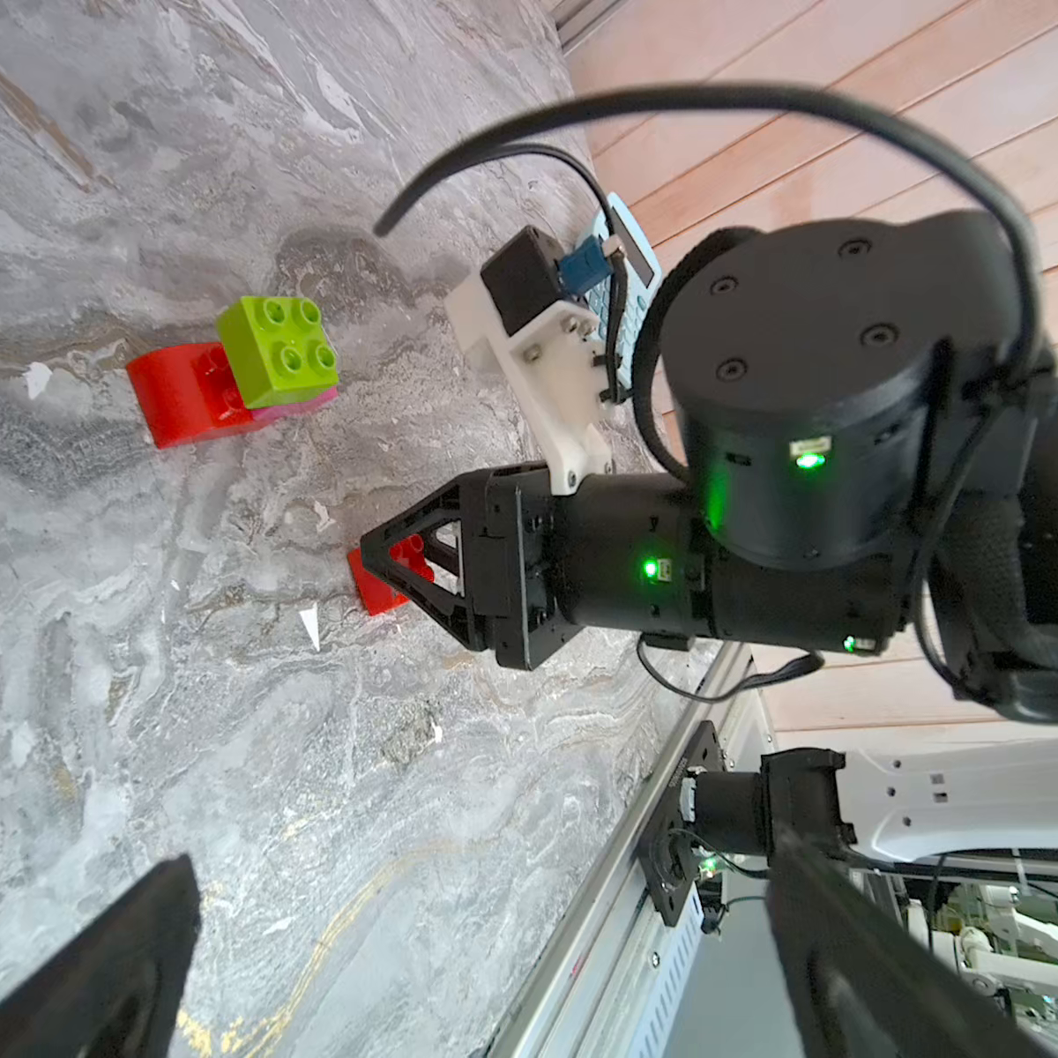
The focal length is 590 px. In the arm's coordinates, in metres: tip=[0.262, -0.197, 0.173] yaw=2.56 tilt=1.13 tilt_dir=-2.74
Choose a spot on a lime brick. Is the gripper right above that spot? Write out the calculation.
Lime brick: pixel (280, 353)
Where the gripper would land: (109, 838)
Offset right in the picture ≈ 0.000 m
Offset up in the picture ≈ 0.145 m
Picture right, in the arm's axes = (cos(yaw), sin(yaw)) = (cos(2.56), sin(2.56)) = (-0.836, 0.549)
Picture up, in the arm's axes = (-sin(yaw), cos(yaw)) = (-0.549, -0.836)
Move = offset right × picture right + offset up × picture up = 0.000 × (-0.836, 0.549) + 0.145 × (-0.549, -0.836) = (-0.080, -0.121) m
New position = tip + move = (0.262, -0.197) + (-0.080, -0.121) = (0.182, -0.318) m
Distance to move = √((-0.080)² + (-0.121)²) = 0.145 m
Lined up (within 0.02 m)? 0.145 ≥ 0.02, so no
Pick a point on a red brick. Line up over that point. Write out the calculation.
Red brick: pixel (181, 404)
Where the gripper would land: (109, 838)
Offset right in the picture ≈ -0.012 m (measured in the arm's xy plane; from this camera angle, the point appears right of the landing spot)
Offset up in the picture ≈ 0.139 m
Picture right, in the arm's axes = (cos(yaw), sin(yaw)) = (cos(2.56), sin(2.56)) = (-0.836, 0.549)
Picture up, in the arm's axes = (-sin(yaw), cos(yaw)) = (-0.549, -0.836)
Move = offset right × picture right + offset up × picture up = -0.012 × (-0.836, 0.549) + 0.139 × (-0.549, -0.836) = (-0.066, -0.123) m
New position = tip + move = (0.262, -0.197) + (-0.066, -0.123) = (0.196, -0.320) m
Distance to move = √((-0.066)² + (-0.123)²) = 0.140 m
Lined up already (within 0.02 m)? 0.140 ≥ 0.02, so no
